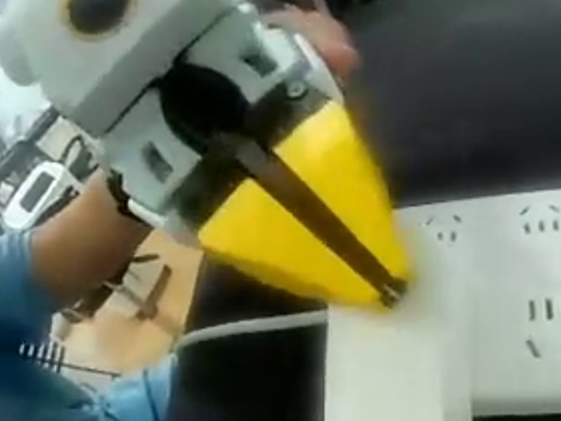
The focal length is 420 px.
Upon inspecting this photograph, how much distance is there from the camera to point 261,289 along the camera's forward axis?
0.258m

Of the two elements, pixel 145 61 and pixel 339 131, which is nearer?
pixel 339 131

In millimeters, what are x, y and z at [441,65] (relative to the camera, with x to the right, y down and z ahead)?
(132, -132, 339)

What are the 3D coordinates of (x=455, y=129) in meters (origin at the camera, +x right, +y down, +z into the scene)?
(0.115, -0.058, 0.268)

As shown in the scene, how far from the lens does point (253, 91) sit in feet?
0.442

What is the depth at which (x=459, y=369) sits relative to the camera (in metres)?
0.097

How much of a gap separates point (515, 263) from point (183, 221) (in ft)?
0.401

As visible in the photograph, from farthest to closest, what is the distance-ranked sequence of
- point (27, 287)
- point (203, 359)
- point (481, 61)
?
point (27, 287), point (481, 61), point (203, 359)

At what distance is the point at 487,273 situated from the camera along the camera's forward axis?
14.8 cm

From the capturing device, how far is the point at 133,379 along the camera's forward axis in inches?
19.99

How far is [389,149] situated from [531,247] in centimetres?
15.6

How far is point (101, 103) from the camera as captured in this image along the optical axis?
152mm

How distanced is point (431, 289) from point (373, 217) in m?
0.023

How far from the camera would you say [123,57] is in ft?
0.474

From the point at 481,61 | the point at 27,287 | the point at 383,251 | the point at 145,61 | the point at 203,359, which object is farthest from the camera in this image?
the point at 27,287

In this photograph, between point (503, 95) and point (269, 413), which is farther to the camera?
point (503, 95)

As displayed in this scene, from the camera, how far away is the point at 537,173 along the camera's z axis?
0.675 feet

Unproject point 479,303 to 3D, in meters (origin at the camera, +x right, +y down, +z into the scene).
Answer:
(0.074, 0.034, 0.143)

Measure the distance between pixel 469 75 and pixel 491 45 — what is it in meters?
0.057

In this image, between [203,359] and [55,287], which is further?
[55,287]

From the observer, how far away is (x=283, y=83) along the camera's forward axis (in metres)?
0.133

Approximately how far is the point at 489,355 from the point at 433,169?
0.145 meters

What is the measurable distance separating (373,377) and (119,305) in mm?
1670
